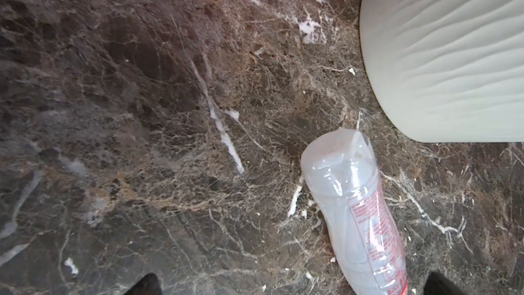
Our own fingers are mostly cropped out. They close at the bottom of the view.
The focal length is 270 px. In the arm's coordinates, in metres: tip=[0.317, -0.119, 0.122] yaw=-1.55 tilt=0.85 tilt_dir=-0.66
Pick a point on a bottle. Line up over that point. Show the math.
Bottle: pixel (338, 163)
Where the gripper would land: (199, 237)
Gap right in the image ≈ 0.072 m
Gap up in the image ≈ 0.046 m
Image right, in the arm's axes = (cos(yaw), sin(yaw)) = (cos(-1.55), sin(-1.55)) = (0.021, -1.000)
Image up, in the arm's axes = (-sin(yaw), cos(yaw)) = (1.000, 0.021)
Move = gap right * image right + gap up * image up = 0.072 * (0.021, -1.000) + 0.046 * (1.000, 0.021) = (0.048, -0.071) m
Goal = tip + move = (0.317, -0.119) + (0.048, -0.071) = (0.365, -0.190) m
Distance to move = sqrt(0.048^2 + (-0.071)^2) = 0.086 m
Lined up before the move (within 0.02 m)? 0.086 >= 0.02, so no
